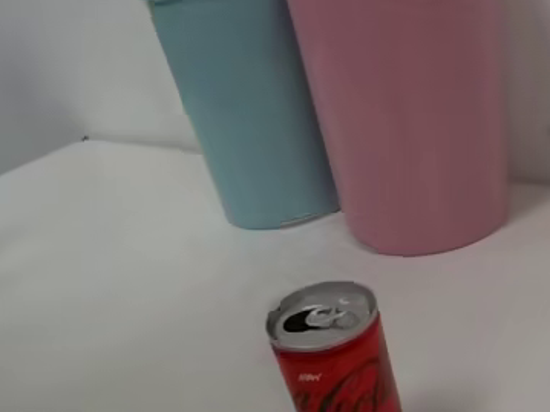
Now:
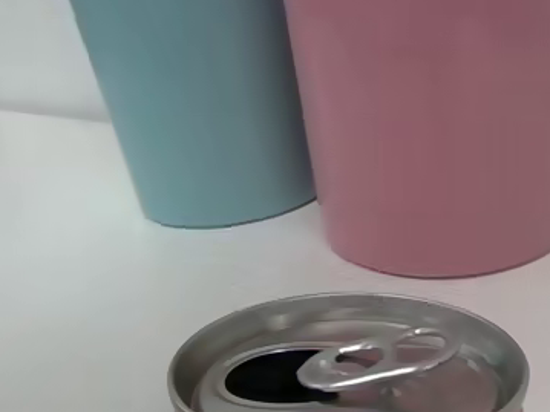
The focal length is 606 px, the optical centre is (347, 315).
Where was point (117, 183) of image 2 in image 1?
[206, 198]
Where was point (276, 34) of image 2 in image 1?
[309, 102]
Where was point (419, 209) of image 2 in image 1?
[397, 213]
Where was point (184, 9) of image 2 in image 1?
[251, 95]
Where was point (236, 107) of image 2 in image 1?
[286, 151]
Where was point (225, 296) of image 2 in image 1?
[284, 272]
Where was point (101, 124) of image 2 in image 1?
[187, 150]
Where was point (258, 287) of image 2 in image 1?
[303, 265]
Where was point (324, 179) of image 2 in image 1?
[342, 196]
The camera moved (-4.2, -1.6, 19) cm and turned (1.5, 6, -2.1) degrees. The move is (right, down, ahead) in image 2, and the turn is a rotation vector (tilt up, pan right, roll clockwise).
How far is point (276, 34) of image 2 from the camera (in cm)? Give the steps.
In image 1: (309, 102)
Lens distortion: small
With the camera's turn undone = (309, 102) rotated by (-1.5, -6, 2.1) degrees = (253, 115)
Disparity in y = 115 − 34 = 81 px
Pixels from centre = 115 − 315 = -200 px
Depth = (focal length × move down − pixels from centre × move ahead) ÷ disparity = (606 × (-1.6) − (-200) × 19) ÷ 81 = (-969.6 − (-3800)) ÷ 81 = 2830.4 ÷ 81 = 34.9 cm
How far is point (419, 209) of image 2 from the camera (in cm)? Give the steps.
In image 1: (397, 213)
Lens distortion: small
With the camera's turn undone = (397, 213) rotated by (-1.5, -6, 2.1) degrees = (337, 230)
Disparity in x = 337 − 419 = -82 px
Pixels from centre = 337 − 347 = -10 px
Depth = (focal length × move right − pixels from centre × move ahead) ÷ disparity = (606 × (-4.2) − (-10) × 19) ÷ (-82) = (-2545.2 − (-190)) ÷ (-82) = -2355.2 ÷ (-82) = 28.7 cm
